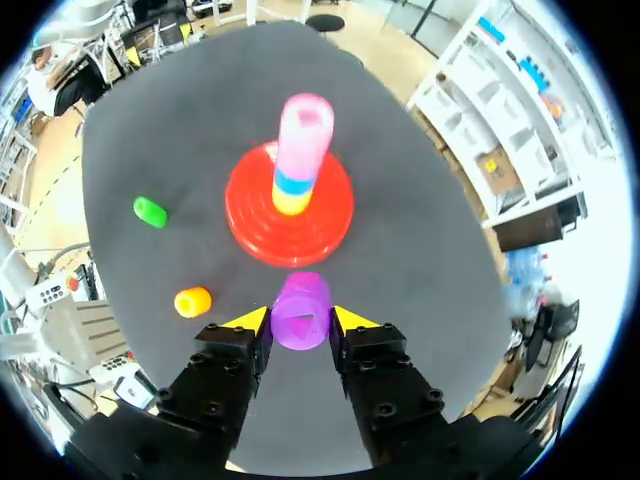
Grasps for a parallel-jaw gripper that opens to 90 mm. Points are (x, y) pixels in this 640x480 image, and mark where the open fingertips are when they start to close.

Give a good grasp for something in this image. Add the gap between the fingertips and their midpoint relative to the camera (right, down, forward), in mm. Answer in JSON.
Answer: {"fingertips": [[189, 280], [203, 321]], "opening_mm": 53, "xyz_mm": [-136, 82, 223]}

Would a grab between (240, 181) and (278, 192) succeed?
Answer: No

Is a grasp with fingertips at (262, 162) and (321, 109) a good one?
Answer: Yes

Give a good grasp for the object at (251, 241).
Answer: [[263, 143], [340, 155]]

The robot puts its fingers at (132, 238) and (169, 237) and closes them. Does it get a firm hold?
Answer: No

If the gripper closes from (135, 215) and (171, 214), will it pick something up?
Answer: Yes

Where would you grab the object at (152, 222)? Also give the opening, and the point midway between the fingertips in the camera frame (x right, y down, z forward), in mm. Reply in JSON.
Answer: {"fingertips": [[146, 229], [160, 198]], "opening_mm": 47, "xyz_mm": [-212, -27, 232]}

